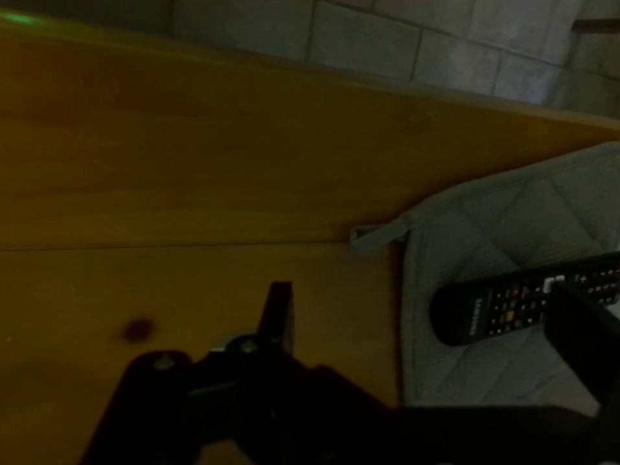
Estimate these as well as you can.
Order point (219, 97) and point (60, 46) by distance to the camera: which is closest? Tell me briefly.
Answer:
Between point (219, 97) and point (60, 46), the one closer to the camera is point (60, 46).
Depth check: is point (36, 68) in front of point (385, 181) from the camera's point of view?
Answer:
yes
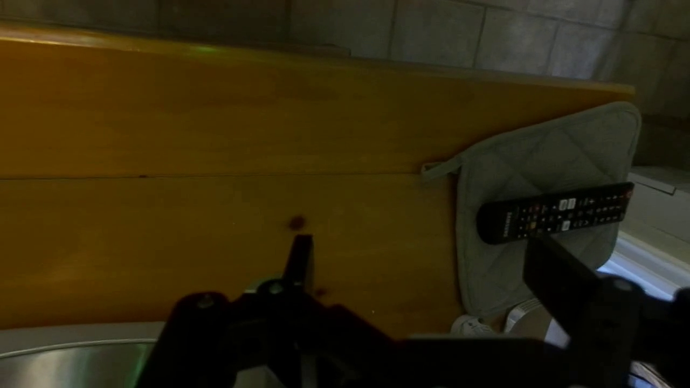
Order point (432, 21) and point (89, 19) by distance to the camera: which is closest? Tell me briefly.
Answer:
Between point (432, 21) and point (89, 19), the one closer to the camera is point (89, 19).
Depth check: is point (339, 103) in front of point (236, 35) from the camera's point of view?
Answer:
yes
